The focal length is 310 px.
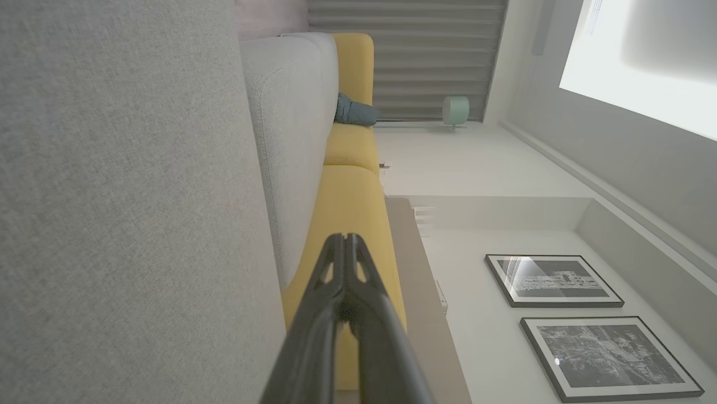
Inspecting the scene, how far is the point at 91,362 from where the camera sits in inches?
5.40

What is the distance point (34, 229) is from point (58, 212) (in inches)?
0.48

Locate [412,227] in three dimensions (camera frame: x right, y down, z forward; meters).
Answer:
(0.298, 0.142, 1.764)

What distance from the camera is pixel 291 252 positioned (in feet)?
2.53

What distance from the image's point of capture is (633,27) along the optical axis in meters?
2.26

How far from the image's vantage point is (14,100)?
0.10 metres

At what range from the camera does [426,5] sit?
325.0 cm

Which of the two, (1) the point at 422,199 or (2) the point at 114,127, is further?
(1) the point at 422,199

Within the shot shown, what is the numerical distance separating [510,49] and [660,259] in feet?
8.71

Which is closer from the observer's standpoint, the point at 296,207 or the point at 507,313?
the point at 296,207

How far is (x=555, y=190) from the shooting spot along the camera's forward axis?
7.446ft

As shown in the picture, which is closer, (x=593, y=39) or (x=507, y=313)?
(x=507, y=313)

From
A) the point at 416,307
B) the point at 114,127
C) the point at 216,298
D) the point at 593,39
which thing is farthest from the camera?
the point at 593,39

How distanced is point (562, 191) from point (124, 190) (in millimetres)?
2603

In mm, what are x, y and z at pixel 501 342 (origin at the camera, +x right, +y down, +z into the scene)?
(681, 668, 1457)

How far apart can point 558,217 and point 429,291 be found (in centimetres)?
147.7

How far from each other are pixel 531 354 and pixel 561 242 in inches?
42.29

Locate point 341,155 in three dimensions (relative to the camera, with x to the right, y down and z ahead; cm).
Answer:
(-10.8, -28.3, 187.0)

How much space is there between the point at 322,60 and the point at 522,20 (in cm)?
291.9

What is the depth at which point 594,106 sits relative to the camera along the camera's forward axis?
249.2 cm

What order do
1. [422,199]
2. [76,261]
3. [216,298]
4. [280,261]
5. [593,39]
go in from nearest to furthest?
[76,261], [216,298], [280,261], [422,199], [593,39]

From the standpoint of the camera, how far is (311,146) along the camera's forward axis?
962 mm

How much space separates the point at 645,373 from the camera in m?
1.30
